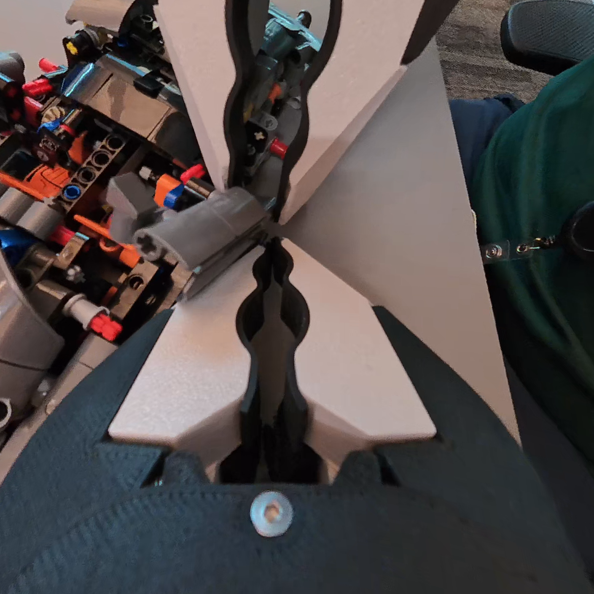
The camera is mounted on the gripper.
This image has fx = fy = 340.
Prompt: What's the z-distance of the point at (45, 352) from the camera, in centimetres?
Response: 8.3 centimeters

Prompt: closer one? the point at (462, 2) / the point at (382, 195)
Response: the point at (382, 195)

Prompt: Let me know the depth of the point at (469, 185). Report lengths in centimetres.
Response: 26.7 centimeters

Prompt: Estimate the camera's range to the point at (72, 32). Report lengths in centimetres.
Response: 15.7 centimeters

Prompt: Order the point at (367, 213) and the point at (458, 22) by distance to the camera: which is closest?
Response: the point at (367, 213)

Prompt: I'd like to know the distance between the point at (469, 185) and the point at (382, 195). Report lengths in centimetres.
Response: 13.0 centimeters

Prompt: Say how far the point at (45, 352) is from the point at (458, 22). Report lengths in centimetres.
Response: 179.8 centimeters

